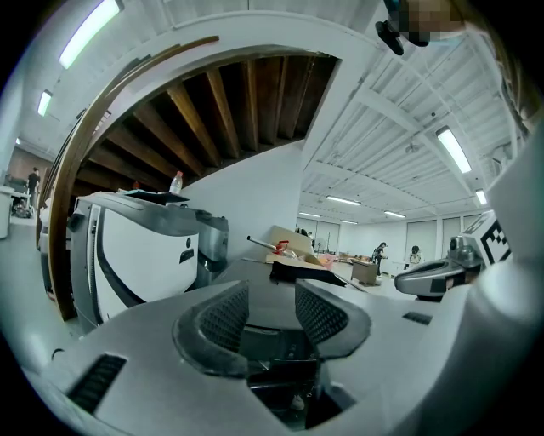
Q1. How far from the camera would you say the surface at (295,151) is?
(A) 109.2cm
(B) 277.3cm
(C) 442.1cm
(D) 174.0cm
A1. (D) 174.0cm

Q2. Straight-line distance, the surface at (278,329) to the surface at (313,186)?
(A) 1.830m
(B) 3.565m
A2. (B) 3.565m

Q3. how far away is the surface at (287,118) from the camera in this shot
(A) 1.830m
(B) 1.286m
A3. (B) 1.286m

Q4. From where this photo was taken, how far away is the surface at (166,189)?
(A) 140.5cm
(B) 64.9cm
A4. (A) 140.5cm

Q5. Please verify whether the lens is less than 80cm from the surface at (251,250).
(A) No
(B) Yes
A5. (A) No

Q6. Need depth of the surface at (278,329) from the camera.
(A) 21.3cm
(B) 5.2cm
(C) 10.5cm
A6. (A) 21.3cm

